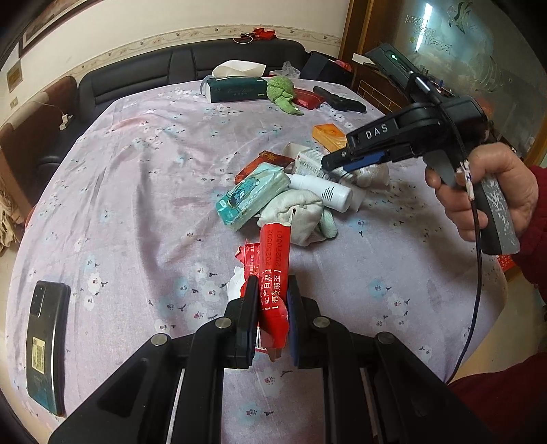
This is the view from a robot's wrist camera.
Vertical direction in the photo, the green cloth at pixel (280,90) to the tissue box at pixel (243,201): down.
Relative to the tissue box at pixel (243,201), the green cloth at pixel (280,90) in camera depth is farther.
